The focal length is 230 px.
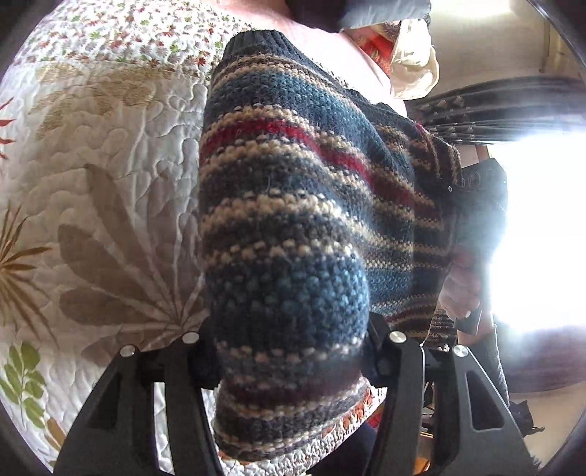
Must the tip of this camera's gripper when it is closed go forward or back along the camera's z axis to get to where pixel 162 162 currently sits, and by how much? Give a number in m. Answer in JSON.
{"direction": "forward", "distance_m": 0.023}

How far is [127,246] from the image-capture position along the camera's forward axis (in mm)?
129

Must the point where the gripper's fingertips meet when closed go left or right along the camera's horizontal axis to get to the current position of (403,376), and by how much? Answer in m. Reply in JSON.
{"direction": "right", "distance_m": 0.035}

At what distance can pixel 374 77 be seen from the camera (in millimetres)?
470

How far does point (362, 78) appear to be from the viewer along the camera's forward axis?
0.420 meters

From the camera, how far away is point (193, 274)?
0.166 m

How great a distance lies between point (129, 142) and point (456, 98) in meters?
2.737

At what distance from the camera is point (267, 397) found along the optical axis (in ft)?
0.211

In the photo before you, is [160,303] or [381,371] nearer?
[381,371]

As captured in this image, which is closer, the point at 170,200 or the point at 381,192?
the point at 381,192

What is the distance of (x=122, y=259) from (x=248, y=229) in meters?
0.123

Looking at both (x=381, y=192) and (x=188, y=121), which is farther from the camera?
(x=188, y=121)

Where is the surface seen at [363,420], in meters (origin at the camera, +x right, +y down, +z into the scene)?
(0.142, 0.365, 0.329)

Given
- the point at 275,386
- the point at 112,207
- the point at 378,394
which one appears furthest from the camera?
the point at 378,394

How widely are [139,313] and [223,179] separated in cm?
13.2

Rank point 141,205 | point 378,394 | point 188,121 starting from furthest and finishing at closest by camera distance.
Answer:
1. point 378,394
2. point 188,121
3. point 141,205

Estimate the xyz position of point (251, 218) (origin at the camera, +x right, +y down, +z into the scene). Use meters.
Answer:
(-0.013, -0.007, 0.070)

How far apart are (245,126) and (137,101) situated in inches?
6.10

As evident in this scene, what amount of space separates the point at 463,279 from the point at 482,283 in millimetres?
30

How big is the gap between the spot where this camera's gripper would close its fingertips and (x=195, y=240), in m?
0.094

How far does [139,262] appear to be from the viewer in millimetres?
135

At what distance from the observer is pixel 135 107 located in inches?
5.18

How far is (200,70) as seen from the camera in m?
0.173

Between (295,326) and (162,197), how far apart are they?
0.151 meters

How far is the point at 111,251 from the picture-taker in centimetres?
12.0

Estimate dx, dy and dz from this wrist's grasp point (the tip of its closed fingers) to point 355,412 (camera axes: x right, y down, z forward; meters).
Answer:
(0.108, 0.267, 0.168)

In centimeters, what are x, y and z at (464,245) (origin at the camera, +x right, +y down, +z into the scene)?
(16.7, 0.5, 17.3)
